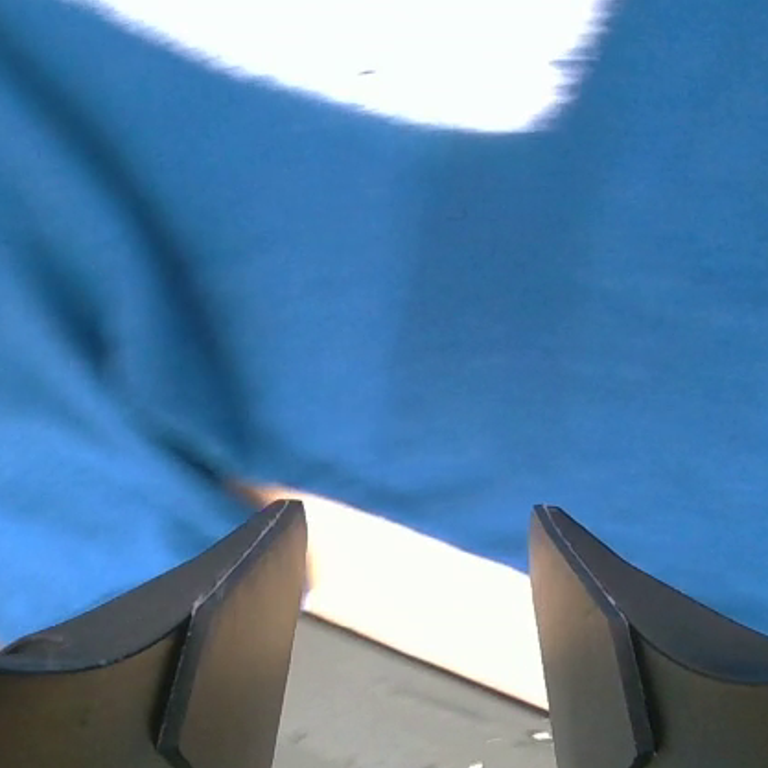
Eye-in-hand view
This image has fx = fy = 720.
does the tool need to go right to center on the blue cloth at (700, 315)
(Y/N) Y
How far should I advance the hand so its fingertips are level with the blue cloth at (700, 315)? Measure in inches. about 2.3 inches
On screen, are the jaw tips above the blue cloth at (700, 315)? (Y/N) N
